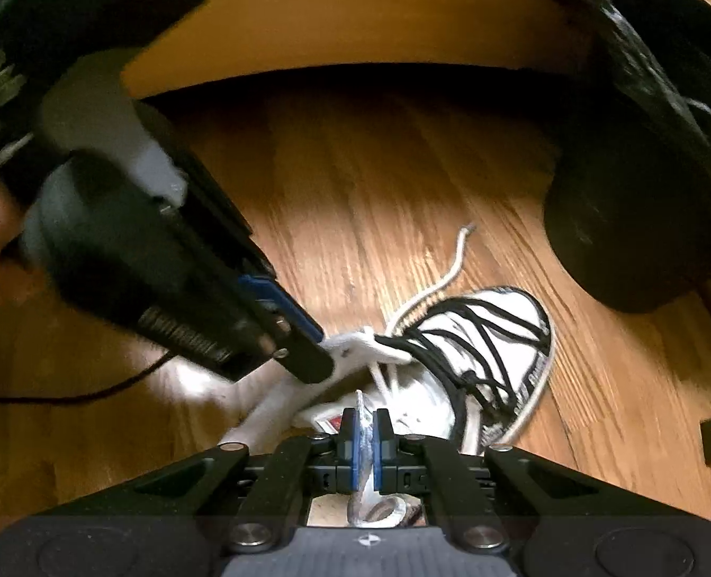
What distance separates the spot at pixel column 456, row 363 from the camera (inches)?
About 8.9 inches
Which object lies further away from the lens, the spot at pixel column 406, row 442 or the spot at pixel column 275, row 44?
The spot at pixel column 275, row 44
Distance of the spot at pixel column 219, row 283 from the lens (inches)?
About 4.4 inches
